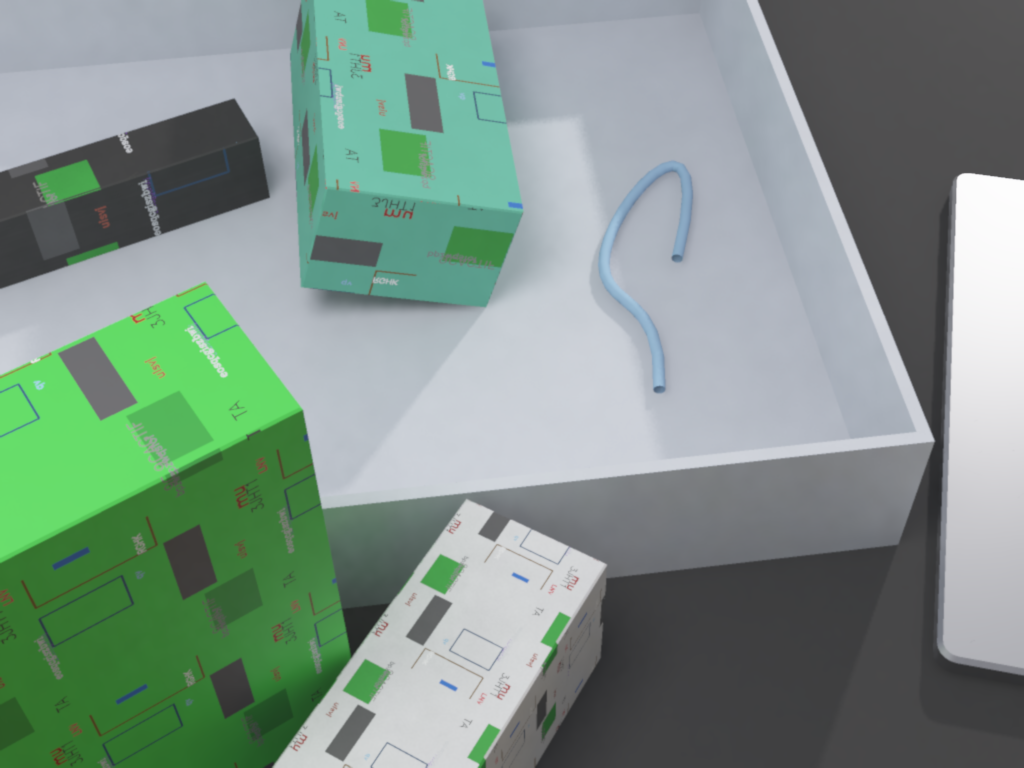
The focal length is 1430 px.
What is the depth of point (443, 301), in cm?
72.0
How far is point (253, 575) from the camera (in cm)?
45.5
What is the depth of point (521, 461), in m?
0.665
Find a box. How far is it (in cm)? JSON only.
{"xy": [401, 150], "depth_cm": 68.5}
